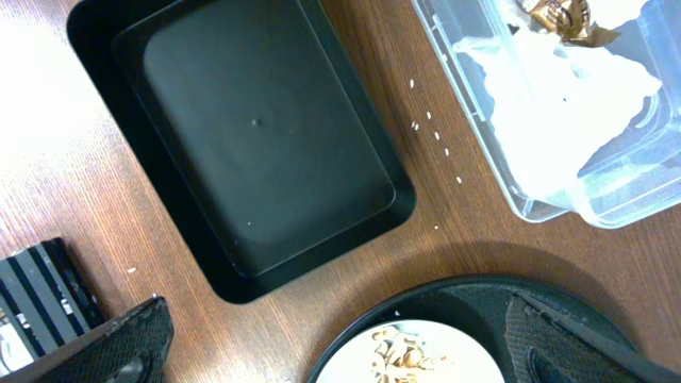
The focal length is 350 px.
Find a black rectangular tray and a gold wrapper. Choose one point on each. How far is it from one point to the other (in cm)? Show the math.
Black rectangular tray: at (223, 75), depth ~ 30.8 cm
Gold wrapper: at (576, 27), depth ~ 29.2 cm
Difference in the image plane ~ 30.8 cm
Depth difference = 30.8 - 29.2 = 1.6 cm
Total distance = sqrt(difference in the image plane**2 + depth difference**2) = sqrt(30.8**2 + 1.6**2) = 30.8 cm
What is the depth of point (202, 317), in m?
0.328
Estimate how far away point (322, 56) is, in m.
0.309
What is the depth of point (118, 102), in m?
0.292
